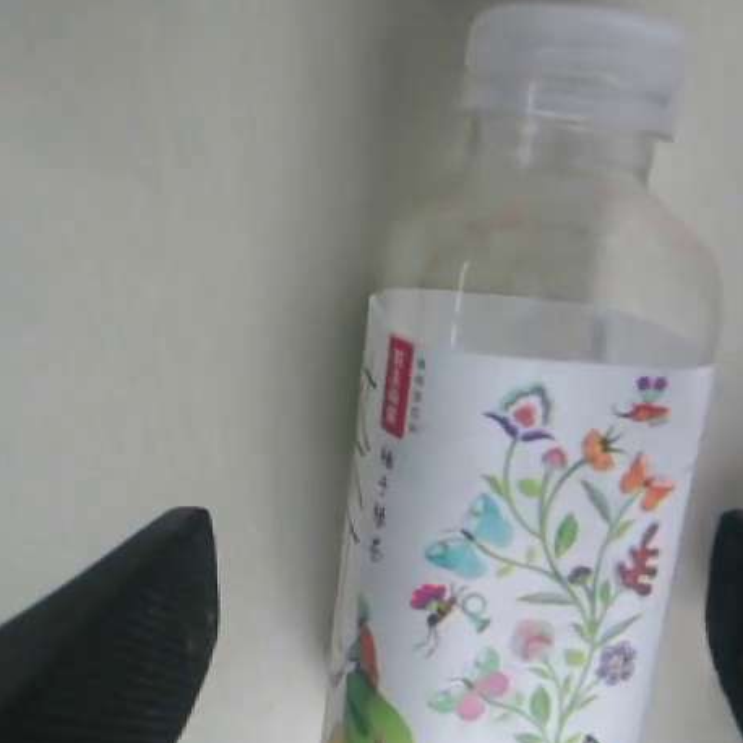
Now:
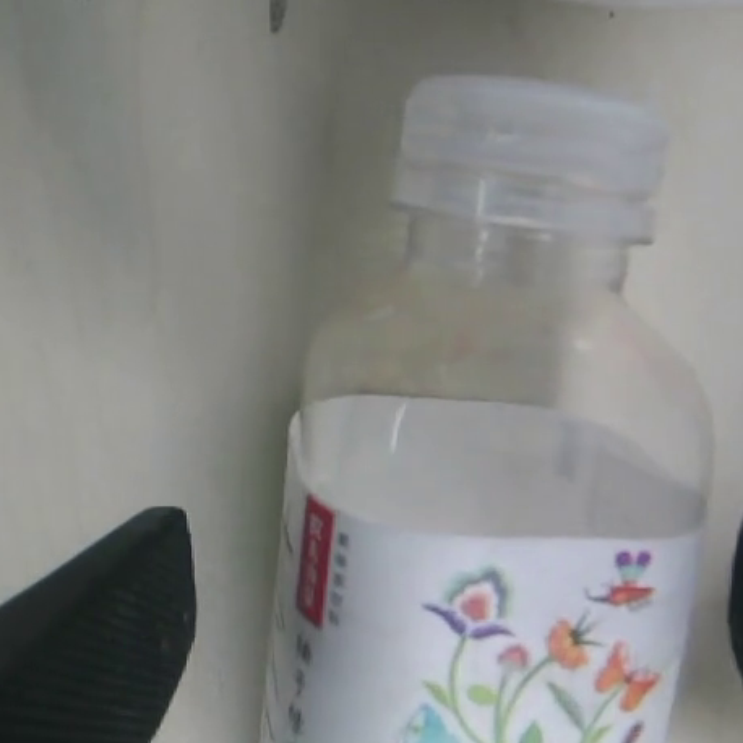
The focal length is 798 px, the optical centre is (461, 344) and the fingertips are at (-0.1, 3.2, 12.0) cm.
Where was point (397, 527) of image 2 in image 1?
[465, 350]
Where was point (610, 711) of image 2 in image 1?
[632, 510]
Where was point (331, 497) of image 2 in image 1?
[411, 333]
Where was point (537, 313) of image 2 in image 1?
[575, 194]
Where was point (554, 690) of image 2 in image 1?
[586, 487]
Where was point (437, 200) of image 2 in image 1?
[494, 102]
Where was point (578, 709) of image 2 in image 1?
[606, 505]
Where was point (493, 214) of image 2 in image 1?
[541, 109]
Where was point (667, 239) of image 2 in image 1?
[688, 148]
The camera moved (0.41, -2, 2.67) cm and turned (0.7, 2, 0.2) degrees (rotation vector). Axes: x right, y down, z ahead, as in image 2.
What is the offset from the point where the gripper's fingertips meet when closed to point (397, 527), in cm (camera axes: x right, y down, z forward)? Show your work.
In image 1: (465, 350)
Lens distortion: small
With the camera's turn undone = (465, 350) rotated by (-0.7, -2, -0.2) degrees = (437, 360)
Parallax in y = 360 - 527 = -167 px
Pixels from centre = 360 - 344 = 16 px
Depth = (focal length × move down - pixels from centre × move ahead) / parallax = (798 × (-2) - 16 × 2.67) / (-167) = (-1596 - 42.72) / (-167) = -1638.72 / (-167) = 9.8 cm
Right of the camera = (x - centre x) × depth / focal length = (397 - 461) × 9.8 / 798 = -0.8 cm
Down from the camera = (y - centre y) × depth / focal length = (527 - 344) × 9.8 / 798 = 2.2 cm
From the fingertips = (right, down, depth) - fingertips = (-0.8, 2.2, 9.8) - (-0.1, 3.2, 12.0) = (-0.7, -1.0, -2.2) cm
Would closing now pinch that exact spot? maybe
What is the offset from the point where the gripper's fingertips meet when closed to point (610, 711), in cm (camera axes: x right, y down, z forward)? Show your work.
In image 1: (632, 510)
Lens distortion: small
With the camera's turn undone = (632, 510) rotated by (-0.7, -2, -0.2) degrees = (604, 518)
Parallax in y = 518 - 711 = -193 px
Pixels from centre = 518 - 344 = 174 px
Depth = (focal length × move down - pixels from centre × move ahead) / parallax = (798 × (-2) - 174 × 2.67) / (-193) = (-1596 - 464.58) / (-193) = -2060.58 / (-193) = 10.7 cm
Right of the camera = (x - centre x) × depth / focal length = (610 - 461) × 10.7 / 798 = 2.0 cm
Down from the camera = (y - centre y) × depth / focal length = (711 - 344) × 10.7 / 798 = 4.9 cm
From the fingertips = (right, down, depth) - fingertips = (2.0, 4.9, 10.7) - (-0.1, 3.2, 12.0) = (2.1, 1.7, -1.3) cm
Would closing now pinch that exact spot? maybe
